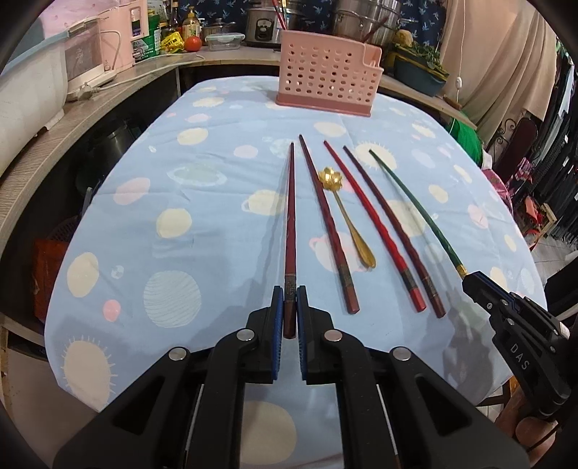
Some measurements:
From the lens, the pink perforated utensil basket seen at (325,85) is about 0.32 m away.
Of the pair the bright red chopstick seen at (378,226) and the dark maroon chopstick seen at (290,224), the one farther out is the bright red chopstick.
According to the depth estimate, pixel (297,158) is 0.26 m from the camera.
